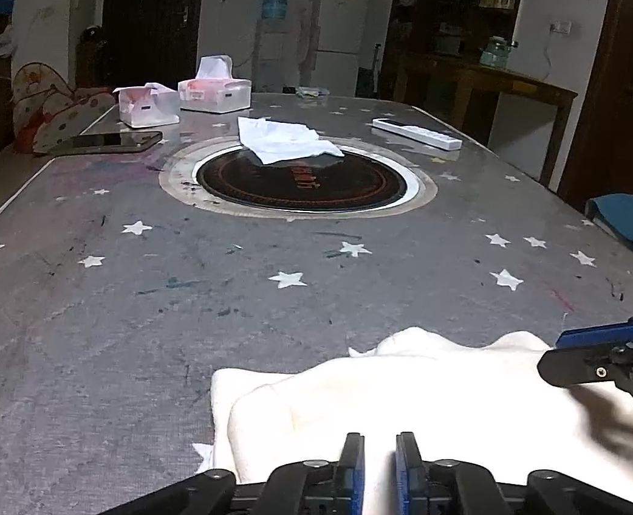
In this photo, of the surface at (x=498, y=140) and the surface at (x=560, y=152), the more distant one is the surface at (x=498, y=140).
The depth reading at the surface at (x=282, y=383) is 18.0 cm.
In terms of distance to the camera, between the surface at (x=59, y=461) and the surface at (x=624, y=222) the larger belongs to the surface at (x=624, y=222).
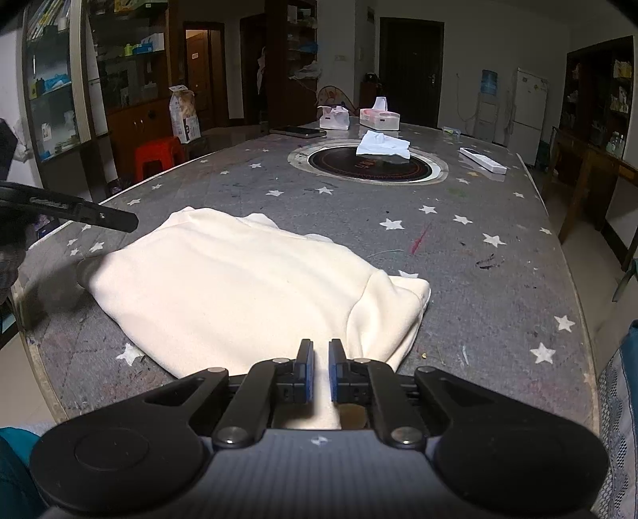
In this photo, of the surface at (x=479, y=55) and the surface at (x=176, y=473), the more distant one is the surface at (x=479, y=55).
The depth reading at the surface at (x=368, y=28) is 332.6 cm.
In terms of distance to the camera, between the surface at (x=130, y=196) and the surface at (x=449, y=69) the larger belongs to the surface at (x=449, y=69).
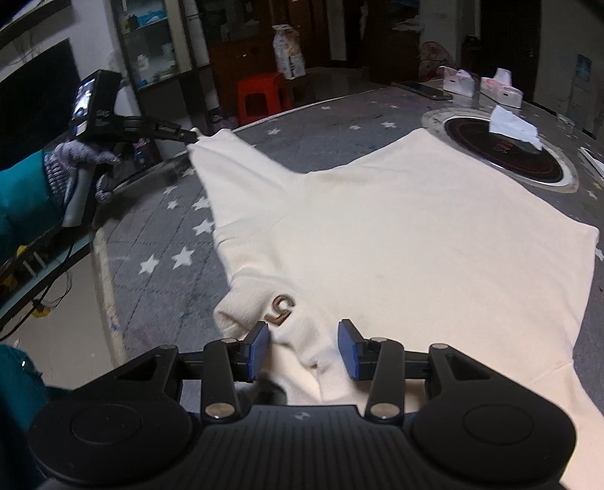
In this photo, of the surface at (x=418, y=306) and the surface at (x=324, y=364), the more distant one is the surface at (x=418, y=306).
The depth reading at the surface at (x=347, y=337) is 11.3 cm.
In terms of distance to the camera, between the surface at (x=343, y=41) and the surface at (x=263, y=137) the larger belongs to the surface at (x=343, y=41).
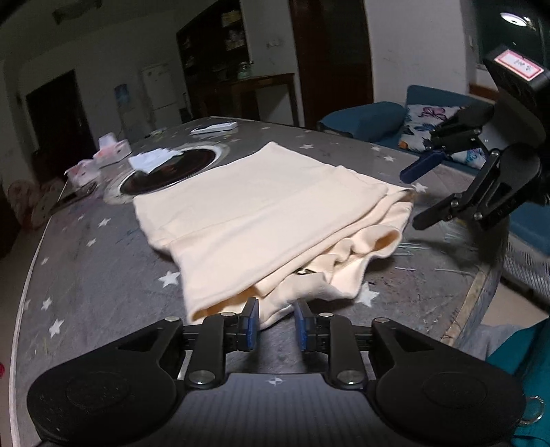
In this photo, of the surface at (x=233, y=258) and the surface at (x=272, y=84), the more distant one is the surface at (x=272, y=84).
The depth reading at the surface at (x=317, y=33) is 192.9 cm.
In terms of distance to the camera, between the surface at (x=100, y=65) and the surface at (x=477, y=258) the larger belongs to the surface at (x=100, y=65).
